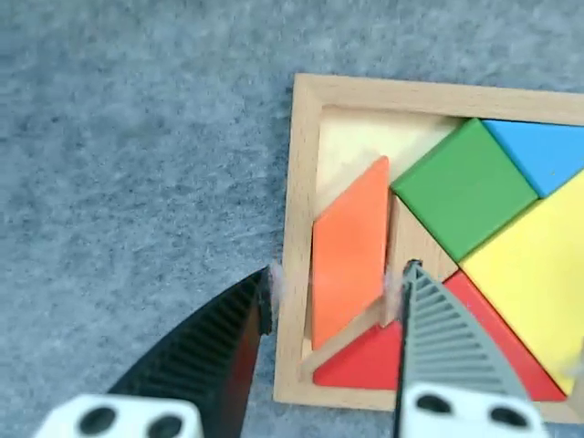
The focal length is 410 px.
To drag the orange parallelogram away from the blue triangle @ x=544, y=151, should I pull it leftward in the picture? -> yes
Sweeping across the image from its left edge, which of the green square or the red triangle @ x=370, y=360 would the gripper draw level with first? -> the red triangle
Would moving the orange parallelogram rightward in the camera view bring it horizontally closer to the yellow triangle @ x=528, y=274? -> yes
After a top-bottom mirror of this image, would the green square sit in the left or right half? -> right
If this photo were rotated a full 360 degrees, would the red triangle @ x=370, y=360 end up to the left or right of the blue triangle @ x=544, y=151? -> left
